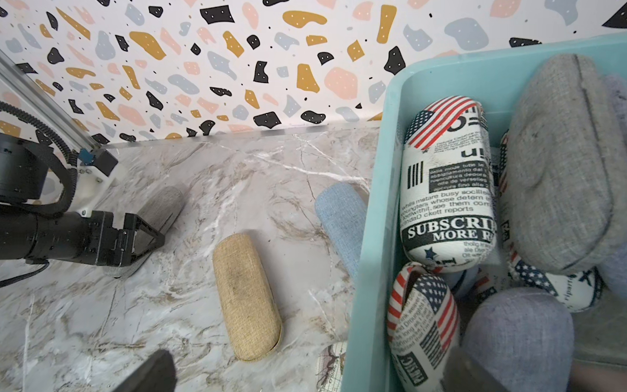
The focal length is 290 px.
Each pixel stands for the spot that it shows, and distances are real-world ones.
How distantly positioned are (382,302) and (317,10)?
408 mm

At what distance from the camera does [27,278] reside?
20.12 inches

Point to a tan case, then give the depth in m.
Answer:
(247, 295), 0.336 m

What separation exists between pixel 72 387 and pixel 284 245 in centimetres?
31.6

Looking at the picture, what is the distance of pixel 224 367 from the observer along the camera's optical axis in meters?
0.328

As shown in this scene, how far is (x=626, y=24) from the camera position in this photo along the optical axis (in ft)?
1.188

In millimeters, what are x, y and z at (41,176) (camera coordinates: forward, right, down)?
(312, -296, -20)

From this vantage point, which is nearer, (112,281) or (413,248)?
(413,248)

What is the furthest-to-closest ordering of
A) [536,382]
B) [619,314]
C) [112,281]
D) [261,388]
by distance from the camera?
1. [112,281]
2. [261,388]
3. [619,314]
4. [536,382]

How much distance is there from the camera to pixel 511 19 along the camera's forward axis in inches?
15.09

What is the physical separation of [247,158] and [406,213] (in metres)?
0.395

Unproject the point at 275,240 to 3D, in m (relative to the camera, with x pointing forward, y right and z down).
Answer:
(0.414, -0.055, 0.060)

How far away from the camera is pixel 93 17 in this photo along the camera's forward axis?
1.655 feet

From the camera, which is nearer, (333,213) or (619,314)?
(619,314)

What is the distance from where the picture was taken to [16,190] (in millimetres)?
293

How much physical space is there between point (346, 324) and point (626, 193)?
0.824ft

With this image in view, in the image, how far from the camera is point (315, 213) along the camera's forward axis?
0.425 metres

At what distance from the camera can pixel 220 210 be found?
481 mm
